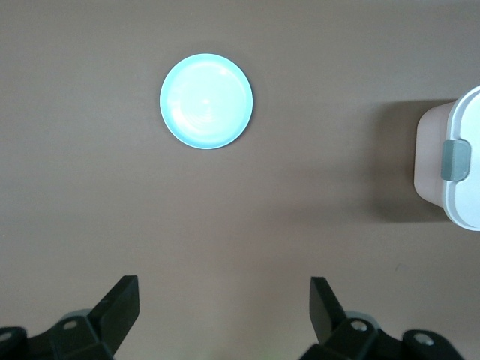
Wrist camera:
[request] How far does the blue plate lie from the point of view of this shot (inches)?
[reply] 23.1
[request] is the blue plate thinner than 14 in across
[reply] Yes
